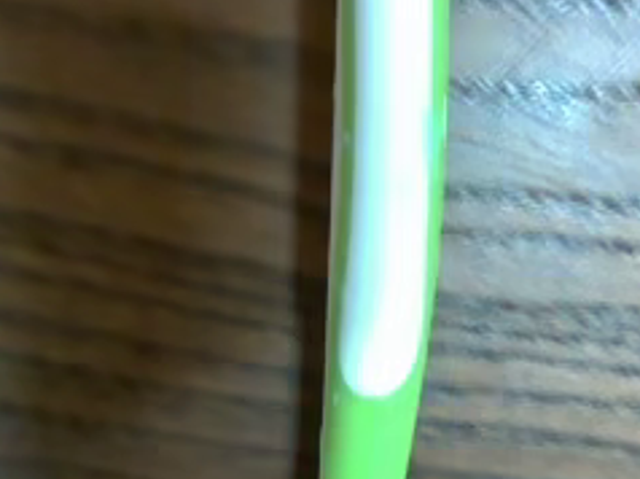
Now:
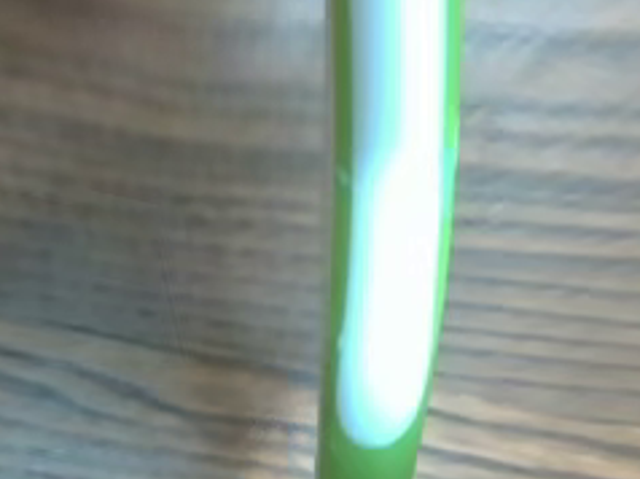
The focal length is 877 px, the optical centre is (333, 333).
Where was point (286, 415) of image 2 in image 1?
out of view
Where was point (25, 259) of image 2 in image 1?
out of view
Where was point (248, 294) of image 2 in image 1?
out of view
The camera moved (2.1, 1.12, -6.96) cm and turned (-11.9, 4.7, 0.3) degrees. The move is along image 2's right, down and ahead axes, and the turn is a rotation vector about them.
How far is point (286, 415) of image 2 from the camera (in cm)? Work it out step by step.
Match in image 1: out of view, so can't triangulate
Depth ~ 18.5 cm
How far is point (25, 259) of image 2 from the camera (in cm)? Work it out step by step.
Match in image 1: out of view, so can't triangulate
Depth ~ 16.4 cm
